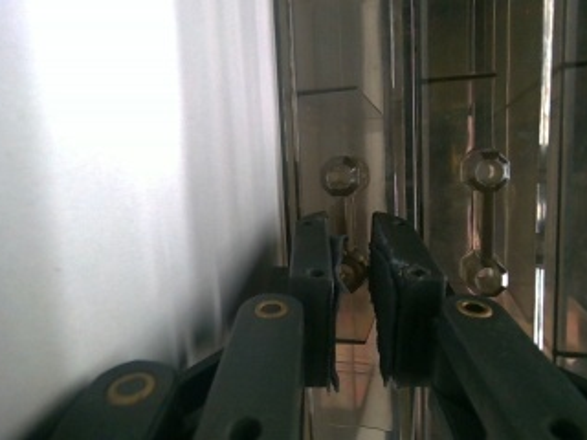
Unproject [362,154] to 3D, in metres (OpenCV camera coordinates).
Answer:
(0.017, -0.016, 0.096)

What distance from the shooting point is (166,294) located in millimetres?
62

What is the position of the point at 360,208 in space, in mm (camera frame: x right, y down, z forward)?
(17, -3, 98)

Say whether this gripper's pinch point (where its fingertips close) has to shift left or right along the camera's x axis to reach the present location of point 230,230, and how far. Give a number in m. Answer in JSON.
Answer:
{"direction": "left", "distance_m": 0.028}

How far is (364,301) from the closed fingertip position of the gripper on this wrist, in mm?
19

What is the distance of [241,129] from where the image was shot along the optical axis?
0.09 m

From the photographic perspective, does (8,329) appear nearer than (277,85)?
Yes

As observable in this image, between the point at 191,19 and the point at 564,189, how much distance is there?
83 millimetres

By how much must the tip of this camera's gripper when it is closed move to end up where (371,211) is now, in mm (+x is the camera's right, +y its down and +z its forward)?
(4, -11, -14)

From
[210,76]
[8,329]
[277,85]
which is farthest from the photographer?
[277,85]

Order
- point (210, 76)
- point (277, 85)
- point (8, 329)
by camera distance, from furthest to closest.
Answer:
point (277, 85), point (210, 76), point (8, 329)

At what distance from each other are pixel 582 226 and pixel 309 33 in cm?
8.0

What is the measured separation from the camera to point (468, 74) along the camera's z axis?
0.290ft

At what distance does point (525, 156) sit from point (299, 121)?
0.182ft

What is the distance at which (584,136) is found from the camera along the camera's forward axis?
0.271ft

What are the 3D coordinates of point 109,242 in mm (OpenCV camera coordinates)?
(-23, 3, 51)

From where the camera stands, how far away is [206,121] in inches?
2.86

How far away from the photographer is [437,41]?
8.8cm

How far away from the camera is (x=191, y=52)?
6.8cm

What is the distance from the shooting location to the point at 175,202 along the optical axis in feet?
0.21

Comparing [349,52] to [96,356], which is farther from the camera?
[349,52]

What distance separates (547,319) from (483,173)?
3.8 cm

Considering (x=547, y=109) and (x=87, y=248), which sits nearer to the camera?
(x=87, y=248)

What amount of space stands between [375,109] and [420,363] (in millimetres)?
57

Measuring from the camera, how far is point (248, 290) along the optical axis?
0.270ft
